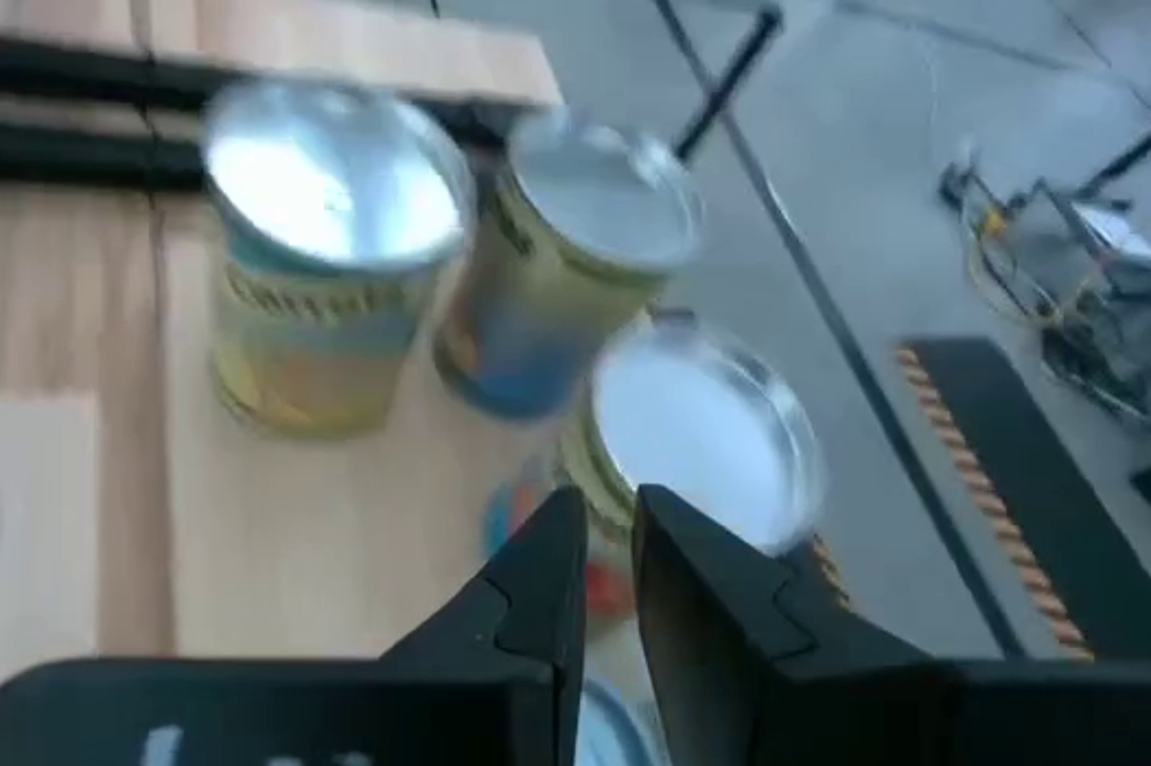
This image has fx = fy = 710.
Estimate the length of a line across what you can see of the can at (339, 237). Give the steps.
Real size ≈ 10.7 cm
Opposite edges: (339, 86), (339, 434)
Size in the image = 434 − 86 = 348 px
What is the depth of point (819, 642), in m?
0.06
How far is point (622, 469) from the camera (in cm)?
17.3
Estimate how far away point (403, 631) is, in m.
0.22
